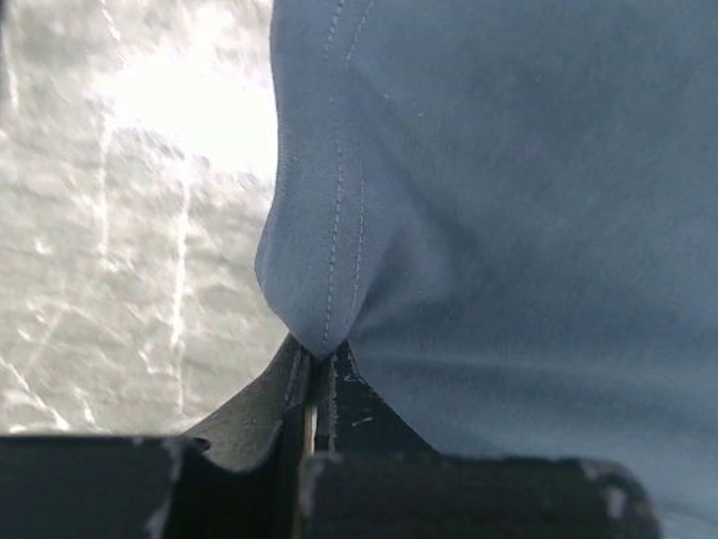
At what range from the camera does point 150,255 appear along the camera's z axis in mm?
162

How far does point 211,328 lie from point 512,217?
9.4 cm

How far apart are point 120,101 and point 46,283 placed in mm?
64

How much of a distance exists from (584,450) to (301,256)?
11.2 centimetres

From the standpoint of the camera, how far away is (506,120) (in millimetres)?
137

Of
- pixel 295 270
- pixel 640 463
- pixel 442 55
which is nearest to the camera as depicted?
pixel 442 55

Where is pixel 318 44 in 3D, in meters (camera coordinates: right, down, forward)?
(-0.010, -0.053, 0.133)

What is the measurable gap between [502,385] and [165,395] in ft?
0.36

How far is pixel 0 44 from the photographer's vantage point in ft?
0.45

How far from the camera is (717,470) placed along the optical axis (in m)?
0.18

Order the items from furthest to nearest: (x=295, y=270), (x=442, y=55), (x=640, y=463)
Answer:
(x=640, y=463)
(x=295, y=270)
(x=442, y=55)

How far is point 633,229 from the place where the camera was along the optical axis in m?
0.15

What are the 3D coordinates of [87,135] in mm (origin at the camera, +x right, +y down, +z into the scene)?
(-72, -35, 147)

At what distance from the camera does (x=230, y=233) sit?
157mm

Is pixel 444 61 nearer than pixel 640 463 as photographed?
Yes

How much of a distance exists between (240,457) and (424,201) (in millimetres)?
94

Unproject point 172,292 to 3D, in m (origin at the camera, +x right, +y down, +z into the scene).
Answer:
(-0.056, 0.007, 0.167)

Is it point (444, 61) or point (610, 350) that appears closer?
point (444, 61)

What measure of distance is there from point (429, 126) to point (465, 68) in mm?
16

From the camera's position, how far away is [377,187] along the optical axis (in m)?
0.15

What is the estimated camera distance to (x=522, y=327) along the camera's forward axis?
16.3 centimetres

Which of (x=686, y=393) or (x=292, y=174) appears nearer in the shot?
(x=292, y=174)

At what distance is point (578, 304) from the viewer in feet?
0.52
